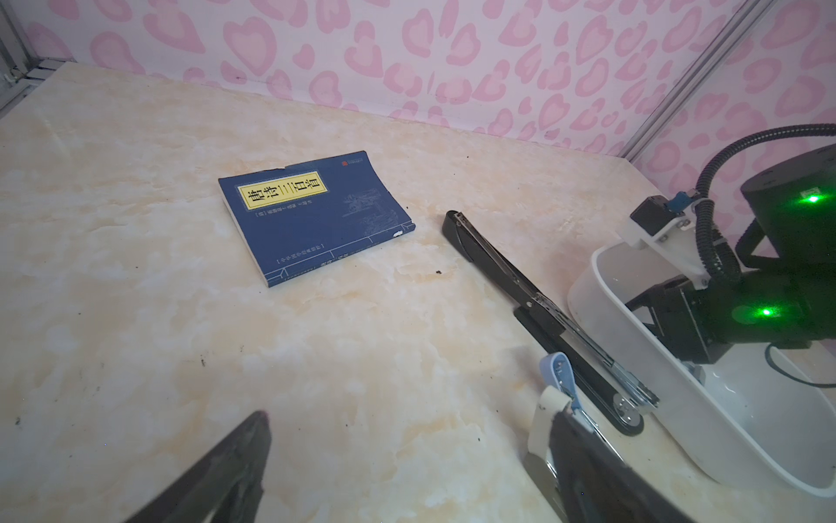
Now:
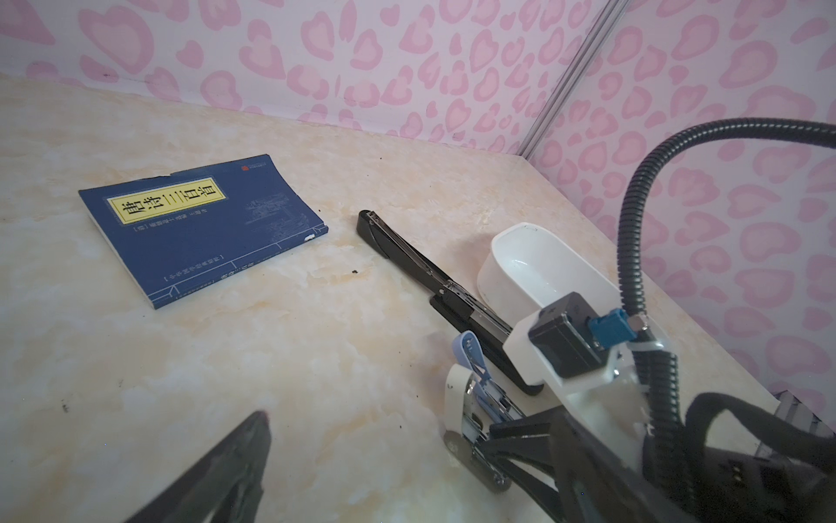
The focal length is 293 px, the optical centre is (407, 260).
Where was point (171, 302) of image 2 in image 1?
[281, 282]
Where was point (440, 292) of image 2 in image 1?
[528, 304]
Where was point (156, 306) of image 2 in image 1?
[269, 285]
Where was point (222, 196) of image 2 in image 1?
[325, 189]
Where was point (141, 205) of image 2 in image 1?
[262, 194]
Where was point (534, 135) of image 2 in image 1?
[644, 135]
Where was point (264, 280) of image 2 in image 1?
[356, 271]
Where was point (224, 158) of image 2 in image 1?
[327, 153]
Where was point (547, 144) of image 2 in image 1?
[660, 145]
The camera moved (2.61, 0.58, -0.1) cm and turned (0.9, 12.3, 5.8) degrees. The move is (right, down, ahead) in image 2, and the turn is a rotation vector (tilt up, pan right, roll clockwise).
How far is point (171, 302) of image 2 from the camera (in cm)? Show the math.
In image 1: (281, 282)
Lens distortion: small
Without the rotation = (281, 282) rotated by (-0.9, -12.3, -5.8) degrees = (201, 308)
Parallax in x = 201 - 171 = 30 px
Pixels from centre = 201 - 407 = -206 px
Depth = (focal length * move right - pixels from centre * move ahead) / parallax = (293 * 2.61 - (-206) * (-0.1)) / 30 = (764.73 - 20.6) / 30 = 744.13 / 30 = 24.8 cm
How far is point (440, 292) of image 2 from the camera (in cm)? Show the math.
In image 1: (528, 304)
Lens distortion: small
Without the rotation = (528, 304) rotated by (-0.9, -12.3, -5.8) degrees = (463, 297)
Parallax in x = 463 - 440 = 23 px
Pixels from centre = 463 - 407 = 56 px
Depth = (focal length * move right - pixels from centre * move ahead) / parallax = (293 * 2.61 - 56 * (-0.1)) / 23 = (764.73 - (-5.6)) / 23 = 770.33 / 23 = 33.5 cm
